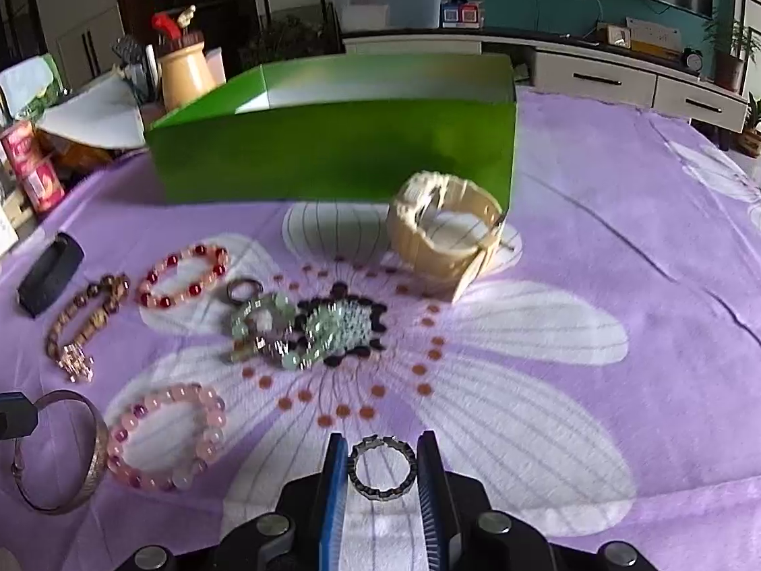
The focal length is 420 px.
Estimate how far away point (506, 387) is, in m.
0.163
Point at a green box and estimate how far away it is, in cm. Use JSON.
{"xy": [344, 125], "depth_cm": 22.9}
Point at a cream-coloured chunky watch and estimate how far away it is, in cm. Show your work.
Location: (441, 192)
Edge pixels: (398, 192), (490, 261)
Size in pixels = √((490 − 398)² + (261 − 192)²) = 115 px
True size ≈ 5.8 cm
Depth = focal length × true size ÷ size in pixels = 420 × 5.8 ÷ 115 = 21.2 cm
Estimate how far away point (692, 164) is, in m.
0.316
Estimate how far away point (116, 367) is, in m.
0.188
